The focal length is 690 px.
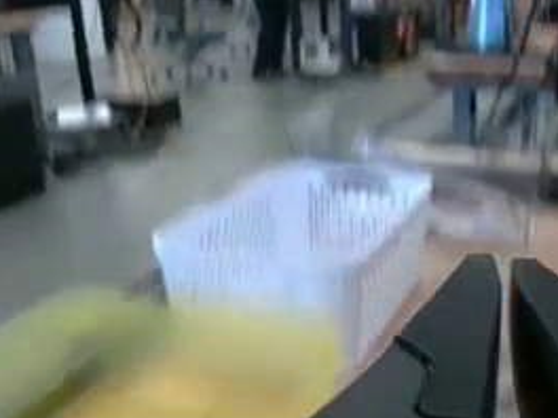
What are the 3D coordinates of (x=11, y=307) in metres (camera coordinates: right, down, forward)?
(-0.986, 0.369, 2.918)

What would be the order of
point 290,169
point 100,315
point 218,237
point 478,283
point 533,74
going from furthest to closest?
point 533,74 → point 290,169 → point 218,237 → point 100,315 → point 478,283

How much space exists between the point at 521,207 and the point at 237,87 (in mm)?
5927

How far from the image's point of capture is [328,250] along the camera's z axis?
650mm

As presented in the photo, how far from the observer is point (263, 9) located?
6.096 metres

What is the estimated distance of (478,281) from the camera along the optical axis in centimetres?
9.2

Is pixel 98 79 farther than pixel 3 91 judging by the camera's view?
Yes

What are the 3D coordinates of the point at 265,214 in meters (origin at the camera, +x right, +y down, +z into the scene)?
(-0.010, 0.004, 0.632)

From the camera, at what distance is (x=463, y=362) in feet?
0.227

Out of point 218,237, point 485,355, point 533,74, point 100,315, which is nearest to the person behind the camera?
point 485,355

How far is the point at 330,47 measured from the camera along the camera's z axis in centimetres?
608.7

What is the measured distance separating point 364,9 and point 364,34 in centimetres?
21.9

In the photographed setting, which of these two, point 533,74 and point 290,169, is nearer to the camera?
point 290,169

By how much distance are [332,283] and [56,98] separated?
5.710 metres

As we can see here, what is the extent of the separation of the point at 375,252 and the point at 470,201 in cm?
25.3

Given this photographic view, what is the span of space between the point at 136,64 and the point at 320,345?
5.908 meters

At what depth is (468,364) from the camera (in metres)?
0.068

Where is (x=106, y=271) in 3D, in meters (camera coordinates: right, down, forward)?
(-0.706, 0.261, 3.172)

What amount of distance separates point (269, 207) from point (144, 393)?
0.728 ft

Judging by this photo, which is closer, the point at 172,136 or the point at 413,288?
the point at 413,288

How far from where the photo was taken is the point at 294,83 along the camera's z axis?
6.274 meters

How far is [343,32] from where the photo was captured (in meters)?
6.022

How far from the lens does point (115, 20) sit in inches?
231.04
